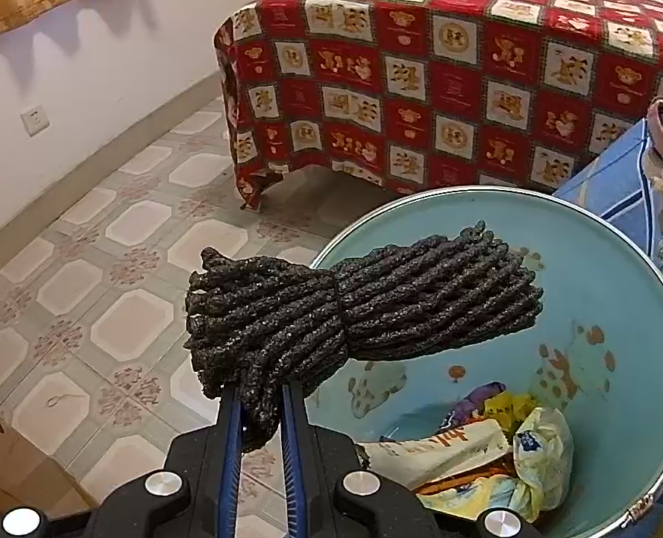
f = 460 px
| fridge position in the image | not visible |
| nearer of the surface at (95, 137) and the teal basin at (624, 269) | teal basin at (624, 269) |
